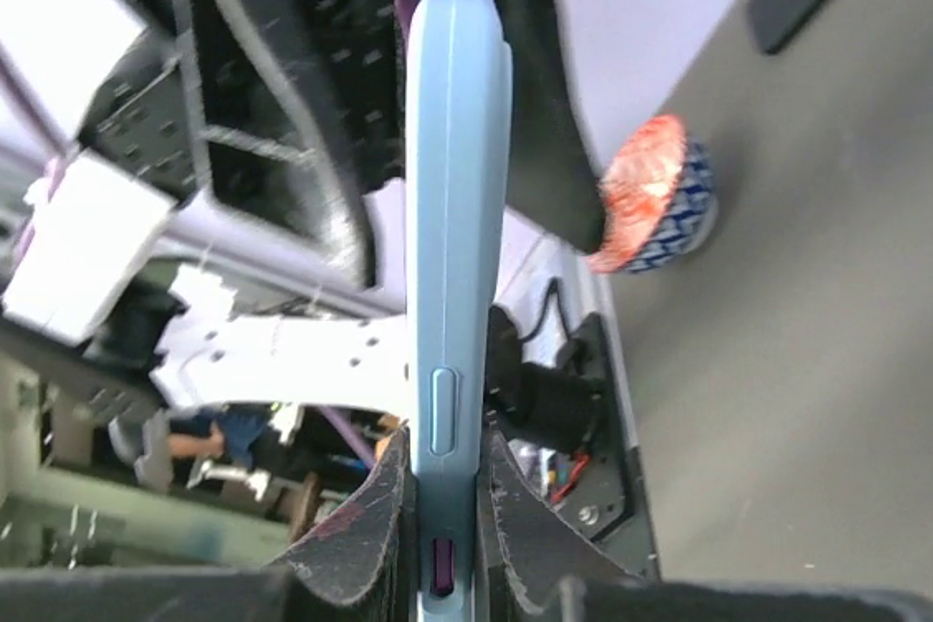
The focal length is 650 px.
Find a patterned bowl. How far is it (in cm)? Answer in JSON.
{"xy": [659, 192], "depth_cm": 42.9}
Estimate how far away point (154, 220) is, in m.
0.343
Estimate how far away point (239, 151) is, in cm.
18.8
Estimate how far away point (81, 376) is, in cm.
43.9
